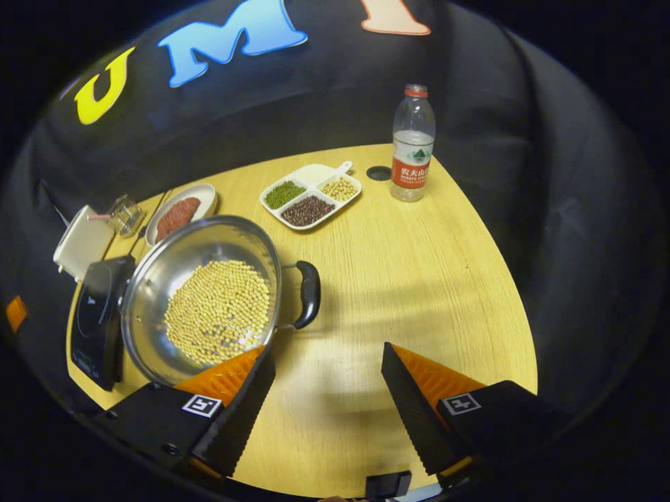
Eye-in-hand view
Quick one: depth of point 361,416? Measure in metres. 0.168 m.
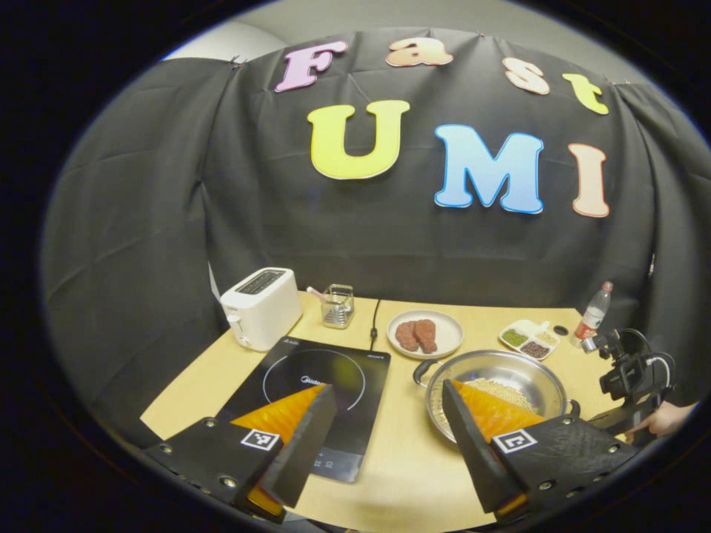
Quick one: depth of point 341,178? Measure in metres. 0.688 m.
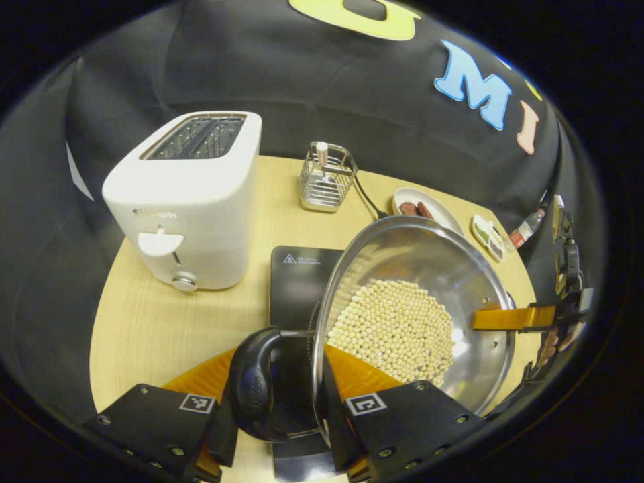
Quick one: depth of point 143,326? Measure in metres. 0.155 m.
